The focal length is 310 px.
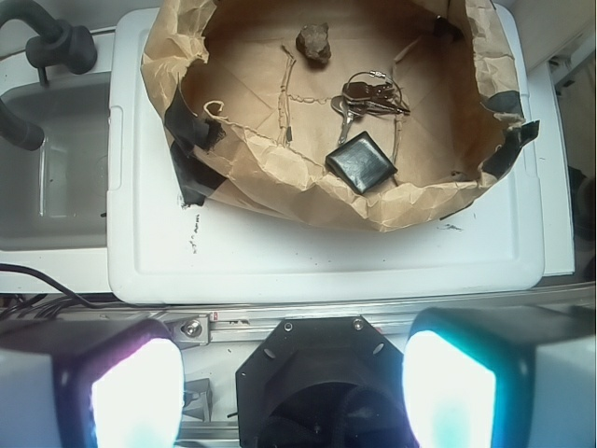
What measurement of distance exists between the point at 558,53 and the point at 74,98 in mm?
475

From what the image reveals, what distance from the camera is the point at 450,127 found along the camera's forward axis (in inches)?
11.19

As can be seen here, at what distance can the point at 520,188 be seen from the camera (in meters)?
0.281

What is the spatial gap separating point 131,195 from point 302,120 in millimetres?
179

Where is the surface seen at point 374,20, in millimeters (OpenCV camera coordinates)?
(89, -204, 289)

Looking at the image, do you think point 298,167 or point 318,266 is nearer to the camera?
point 298,167

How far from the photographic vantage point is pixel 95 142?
302mm

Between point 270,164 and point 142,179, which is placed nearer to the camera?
point 270,164

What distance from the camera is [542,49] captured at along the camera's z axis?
256 mm

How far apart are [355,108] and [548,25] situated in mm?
193

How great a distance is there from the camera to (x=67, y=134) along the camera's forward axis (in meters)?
0.305

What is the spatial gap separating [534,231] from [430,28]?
0.728ft

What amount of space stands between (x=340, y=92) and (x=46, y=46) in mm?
293

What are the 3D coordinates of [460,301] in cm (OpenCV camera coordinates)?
(16.2, 6.7, 27.6)

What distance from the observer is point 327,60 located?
11.25 inches

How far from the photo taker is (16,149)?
1.003ft

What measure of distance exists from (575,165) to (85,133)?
1.636 feet

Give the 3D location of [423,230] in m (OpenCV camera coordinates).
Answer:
(0.129, 0.001, 0.281)

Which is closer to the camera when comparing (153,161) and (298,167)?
(298,167)

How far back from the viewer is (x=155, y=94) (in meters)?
0.190

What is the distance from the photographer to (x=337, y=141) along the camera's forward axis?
0.290 m
